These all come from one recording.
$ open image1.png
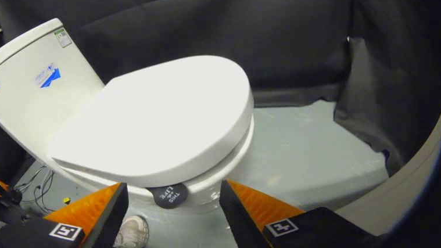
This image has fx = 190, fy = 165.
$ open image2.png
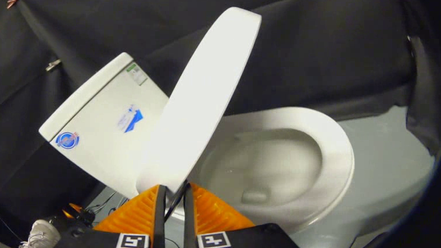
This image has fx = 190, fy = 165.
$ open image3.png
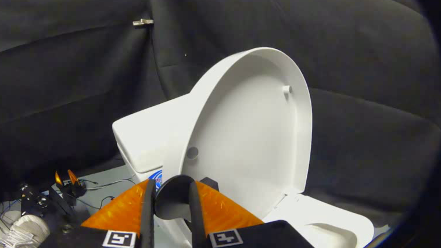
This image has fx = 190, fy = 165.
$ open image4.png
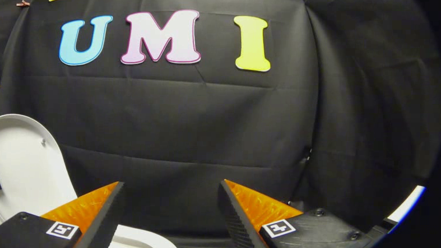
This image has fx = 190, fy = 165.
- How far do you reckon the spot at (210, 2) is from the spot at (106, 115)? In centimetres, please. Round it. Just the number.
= 85
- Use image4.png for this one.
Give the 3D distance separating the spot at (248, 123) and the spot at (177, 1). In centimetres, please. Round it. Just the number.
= 80
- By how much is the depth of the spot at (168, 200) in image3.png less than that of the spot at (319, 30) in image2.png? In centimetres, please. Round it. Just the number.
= 38
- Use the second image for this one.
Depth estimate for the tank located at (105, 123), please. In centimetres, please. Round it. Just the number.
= 39
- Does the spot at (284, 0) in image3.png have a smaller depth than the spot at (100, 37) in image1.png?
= Yes
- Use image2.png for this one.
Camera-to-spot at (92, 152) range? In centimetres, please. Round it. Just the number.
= 36
